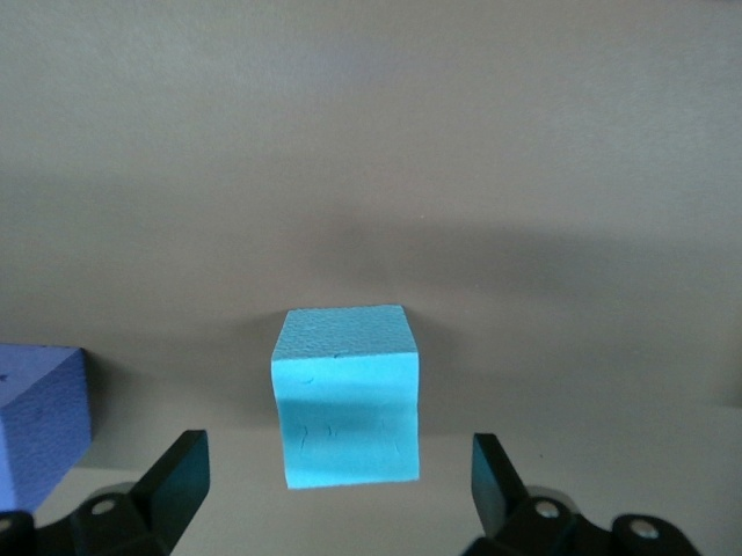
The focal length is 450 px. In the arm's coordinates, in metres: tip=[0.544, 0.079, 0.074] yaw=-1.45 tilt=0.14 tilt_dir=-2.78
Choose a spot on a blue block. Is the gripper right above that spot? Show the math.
Blue block: at (346, 395)
Going straight down, the gripper lands at: (345, 411)
Error right in the picture ≈ 0.000 m
Error up in the picture ≈ 0.008 m
Picture right, in the arm's axes = (cos(yaw), sin(yaw)) = (cos(-1.45), sin(-1.45)) = (0.121, -0.993)
Picture up, in the arm's axes = (-sin(yaw), cos(yaw)) = (0.993, 0.121)
Move = error right × picture right + error up × picture up = 0.000 × (0.121, -0.993) + 0.008 × (0.993, 0.121) = (0.008, 0.001) m
Goal = tip + move = (0.544, 0.079) + (0.008, 0.001) = (0.552, 0.080) m
Distance to move = √(0.008² + 0.001²) = 0.008 m
Lined up (within 0.02 m)? 0.008 < 0.02, so yes
